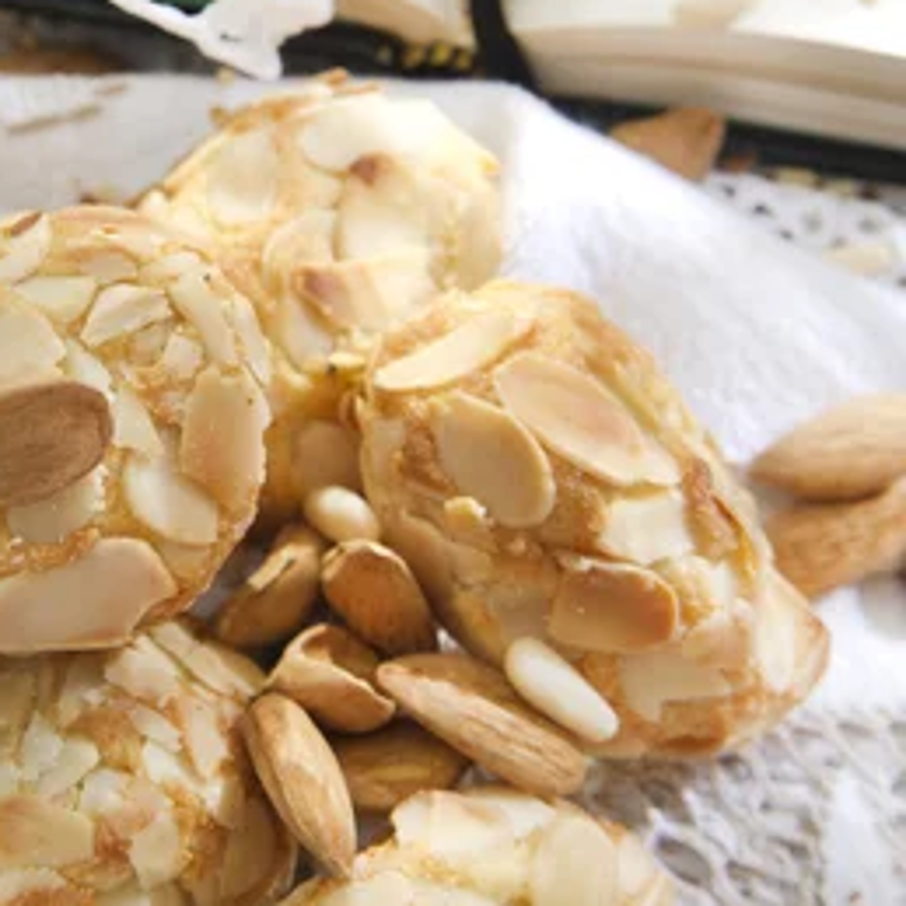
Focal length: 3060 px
Along the camera's viewing axis, the whole almond at column 484, row 722 is 0.306 meters out.
The spot at column 68, row 99 lies at roughly 0.382 meters from the camera.
Looking through the camera, the spot at column 827, row 124 is about 0.392 meters away.
As far as I can tell, the spot at column 12, row 131 is 0.380 meters from the camera.
